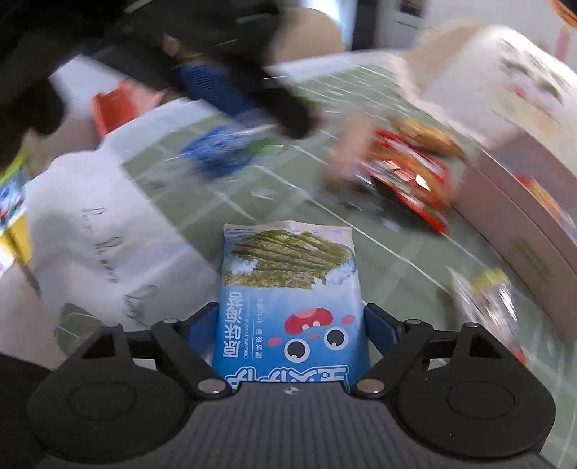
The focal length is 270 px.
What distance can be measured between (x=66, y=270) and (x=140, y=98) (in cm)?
86.7

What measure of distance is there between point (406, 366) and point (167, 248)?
17.9 centimetres

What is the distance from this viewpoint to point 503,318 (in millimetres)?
158

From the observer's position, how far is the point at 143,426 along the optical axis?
0.128 feet

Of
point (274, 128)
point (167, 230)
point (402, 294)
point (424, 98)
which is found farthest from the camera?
point (424, 98)

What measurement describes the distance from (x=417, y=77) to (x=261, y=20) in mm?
637

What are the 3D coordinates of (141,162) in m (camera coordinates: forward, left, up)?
(0.256, 0.165, 0.090)

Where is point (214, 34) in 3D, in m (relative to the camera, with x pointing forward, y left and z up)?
(0.062, 0.024, 0.065)

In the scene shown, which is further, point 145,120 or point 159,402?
point 145,120

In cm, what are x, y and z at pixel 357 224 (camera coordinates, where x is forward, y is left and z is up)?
(20.9, -5.3, 1.5)

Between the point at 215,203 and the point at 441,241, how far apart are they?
0.636 feet

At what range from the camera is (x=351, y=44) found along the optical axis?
2737 mm

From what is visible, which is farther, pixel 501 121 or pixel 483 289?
pixel 501 121

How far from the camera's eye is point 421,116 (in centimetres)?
35.9

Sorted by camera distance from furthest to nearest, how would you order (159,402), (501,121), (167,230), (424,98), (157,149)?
(424,98) > (501,121) > (157,149) > (167,230) > (159,402)

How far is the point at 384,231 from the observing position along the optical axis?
20.7 cm

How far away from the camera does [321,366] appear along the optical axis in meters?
0.107

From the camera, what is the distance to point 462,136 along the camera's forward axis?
33.3 cm

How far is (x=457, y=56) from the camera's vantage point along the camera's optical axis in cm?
32.4

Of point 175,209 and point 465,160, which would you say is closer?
point 175,209

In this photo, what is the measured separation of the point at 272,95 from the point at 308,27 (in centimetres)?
110.6

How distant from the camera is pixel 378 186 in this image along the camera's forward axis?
0.699 ft

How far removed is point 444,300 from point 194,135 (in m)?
0.307
